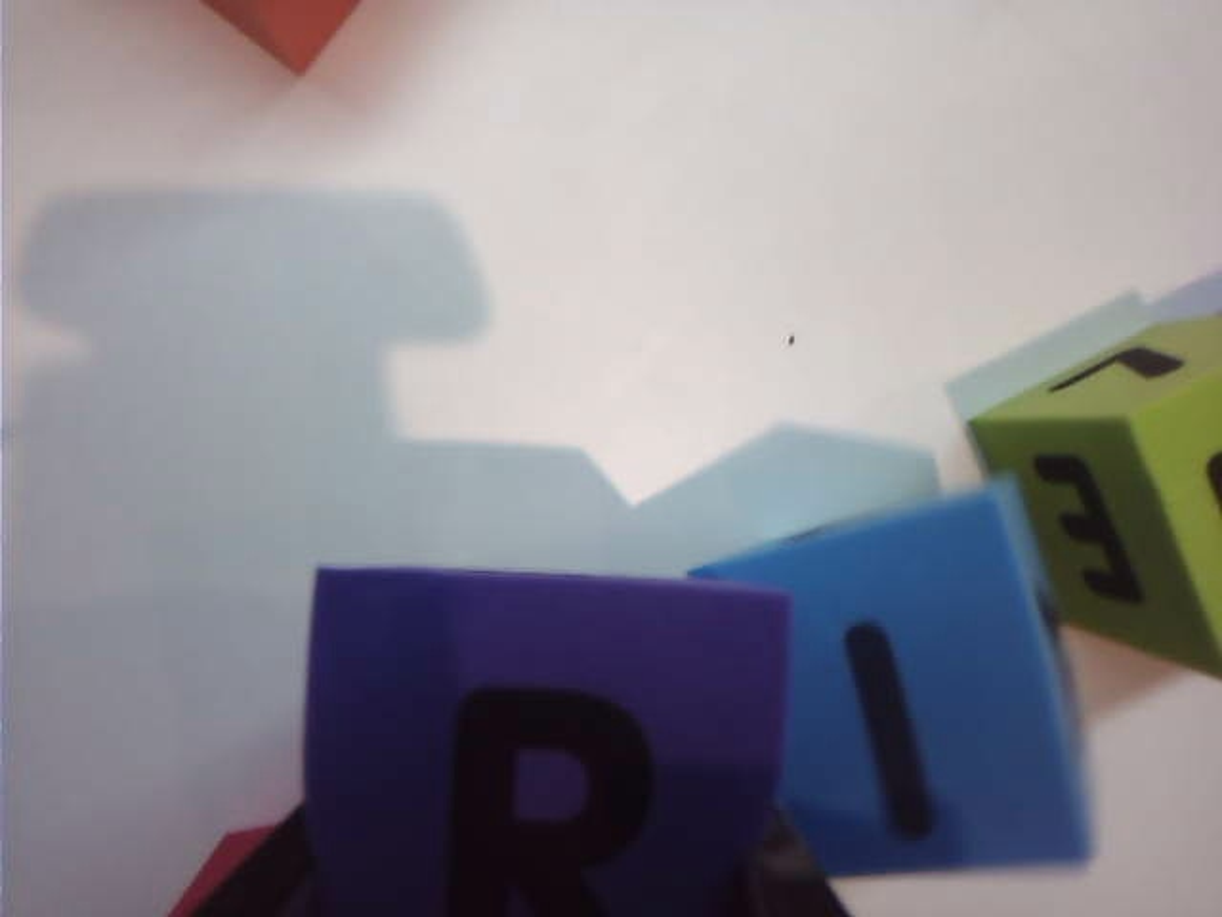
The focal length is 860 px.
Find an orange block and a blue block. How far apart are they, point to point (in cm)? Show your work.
Orange block: at (294, 29), depth ~ 15.6 cm
Blue block: at (936, 753), depth ~ 14.2 cm
Difference in the image plane ~ 16.7 cm
Depth difference = 15.6 - 14.2 = 1.4 cm
Total distance = sqrt(difference in the image plane**2 + depth difference**2) = sqrt(16.7**2 + 1.4**2) = 16.8 cm
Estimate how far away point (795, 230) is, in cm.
18.7
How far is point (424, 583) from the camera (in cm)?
9.1
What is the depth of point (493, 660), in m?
0.091
